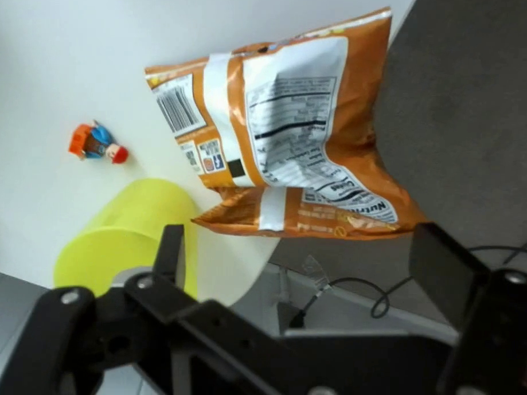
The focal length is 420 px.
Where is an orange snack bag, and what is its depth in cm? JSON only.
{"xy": [268, 104], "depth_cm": 20.4}
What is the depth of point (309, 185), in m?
0.206
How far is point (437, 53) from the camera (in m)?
0.922
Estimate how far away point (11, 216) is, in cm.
30.3
